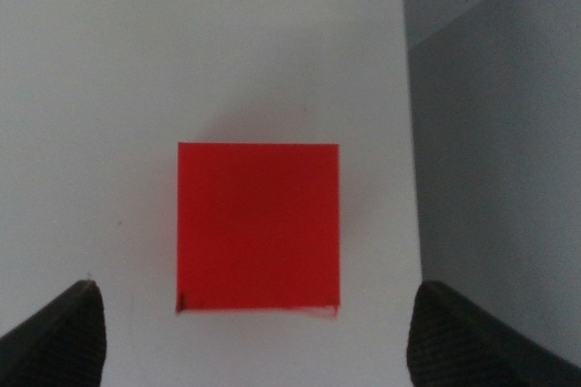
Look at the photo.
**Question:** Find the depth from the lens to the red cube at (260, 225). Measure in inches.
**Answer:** ~6.1 inches

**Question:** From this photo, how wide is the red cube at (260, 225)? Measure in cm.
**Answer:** ~5.1 centimeters

